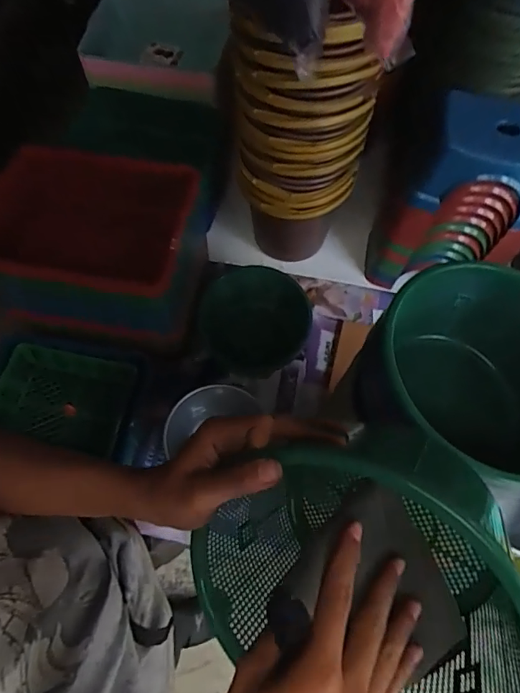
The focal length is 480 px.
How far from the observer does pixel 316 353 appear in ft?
3.86

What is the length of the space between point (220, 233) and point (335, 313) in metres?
0.36

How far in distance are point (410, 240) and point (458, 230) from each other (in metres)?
0.10

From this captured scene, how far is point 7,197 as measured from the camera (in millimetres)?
880

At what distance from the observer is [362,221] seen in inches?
55.78

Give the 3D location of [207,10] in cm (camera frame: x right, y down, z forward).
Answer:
(-11.9, -76.0, 108.4)

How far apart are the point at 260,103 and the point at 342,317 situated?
568mm

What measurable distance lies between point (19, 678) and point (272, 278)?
0.86 m

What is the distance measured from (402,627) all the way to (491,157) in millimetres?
823

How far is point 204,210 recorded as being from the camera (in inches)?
48.20

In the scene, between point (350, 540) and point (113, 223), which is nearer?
point (350, 540)

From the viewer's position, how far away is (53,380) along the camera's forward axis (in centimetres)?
103.0

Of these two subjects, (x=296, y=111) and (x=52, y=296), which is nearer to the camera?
(x=296, y=111)

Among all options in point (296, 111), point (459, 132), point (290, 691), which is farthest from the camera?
point (459, 132)

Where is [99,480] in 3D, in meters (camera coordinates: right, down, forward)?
(-0.131, 0.109, 0.386)

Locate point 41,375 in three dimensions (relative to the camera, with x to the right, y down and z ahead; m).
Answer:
(-0.471, 0.063, 1.025)

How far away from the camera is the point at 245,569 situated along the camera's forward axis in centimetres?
43.6

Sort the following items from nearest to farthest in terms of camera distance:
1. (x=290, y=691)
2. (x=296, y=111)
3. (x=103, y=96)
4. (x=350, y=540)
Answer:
(x=290, y=691)
(x=350, y=540)
(x=296, y=111)
(x=103, y=96)

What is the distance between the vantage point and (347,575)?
306mm

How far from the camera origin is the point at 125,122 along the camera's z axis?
3.656 ft

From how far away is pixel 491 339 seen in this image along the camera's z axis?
24.17 inches

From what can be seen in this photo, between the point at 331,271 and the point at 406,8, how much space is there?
0.98m

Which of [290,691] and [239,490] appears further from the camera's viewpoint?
[239,490]
